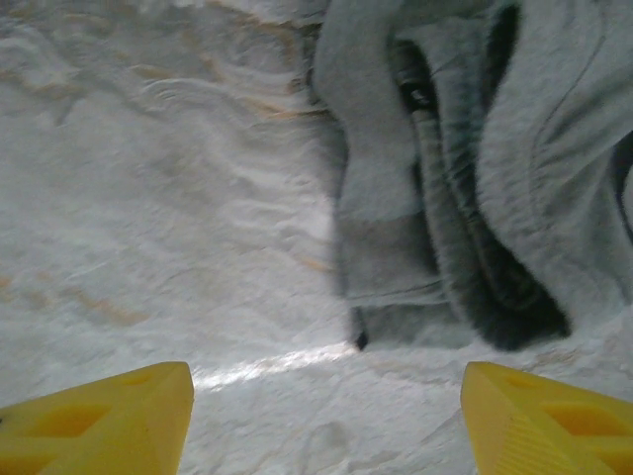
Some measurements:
Input: Estimate the true distance between the surface at [263, 171] and the surface at [110, 340].
[a] 0.104 m [b] 0.161 m
Output: a
Input: So how far away from us is the surface at [547, 260] in this picture?
[a] 0.170 m [b] 0.117 m
Output: a
Input: For this image, determine the depth of the surface at [263, 171].
[a] 0.091 m [b] 0.043 m [c] 0.398 m [d] 0.190 m
Output: d
